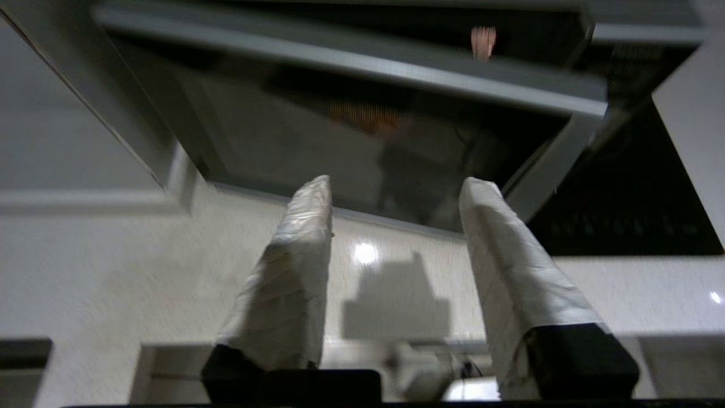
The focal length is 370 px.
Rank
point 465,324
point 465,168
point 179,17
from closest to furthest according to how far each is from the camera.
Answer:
point 179,17 → point 465,168 → point 465,324

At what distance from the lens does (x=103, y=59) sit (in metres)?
0.32

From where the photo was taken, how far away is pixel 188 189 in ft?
1.59

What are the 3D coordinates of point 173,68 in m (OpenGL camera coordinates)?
(-0.153, 0.113, -0.298)

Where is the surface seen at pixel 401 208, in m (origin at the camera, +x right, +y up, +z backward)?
(0.048, -0.001, -0.455)

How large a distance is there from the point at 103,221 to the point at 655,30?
0.62m

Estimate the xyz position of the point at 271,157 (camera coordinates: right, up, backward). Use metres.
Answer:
(-0.099, 0.055, -0.400)

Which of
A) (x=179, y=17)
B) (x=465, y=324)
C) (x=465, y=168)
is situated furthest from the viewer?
(x=465, y=324)

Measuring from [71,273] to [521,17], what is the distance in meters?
0.57

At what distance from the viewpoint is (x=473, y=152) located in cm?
32.0

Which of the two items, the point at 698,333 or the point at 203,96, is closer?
the point at 203,96

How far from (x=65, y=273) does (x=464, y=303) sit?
0.50 meters

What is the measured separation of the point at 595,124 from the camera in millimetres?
258

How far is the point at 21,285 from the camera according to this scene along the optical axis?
45.0cm

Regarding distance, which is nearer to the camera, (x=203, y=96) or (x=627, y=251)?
(x=203, y=96)

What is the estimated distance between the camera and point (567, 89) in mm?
253

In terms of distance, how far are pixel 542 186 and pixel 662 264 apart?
11.87 inches

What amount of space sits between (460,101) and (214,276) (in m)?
0.36

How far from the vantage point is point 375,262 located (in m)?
0.48

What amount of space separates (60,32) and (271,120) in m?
0.17

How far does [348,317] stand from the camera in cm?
45.0

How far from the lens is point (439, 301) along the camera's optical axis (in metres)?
0.46

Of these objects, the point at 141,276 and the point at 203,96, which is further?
the point at 141,276
